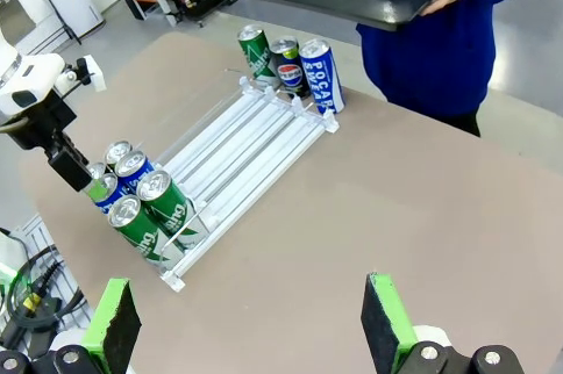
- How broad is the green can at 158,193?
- 5.0 cm
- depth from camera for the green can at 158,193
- 54.0 cm
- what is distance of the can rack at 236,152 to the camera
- 74.3 cm
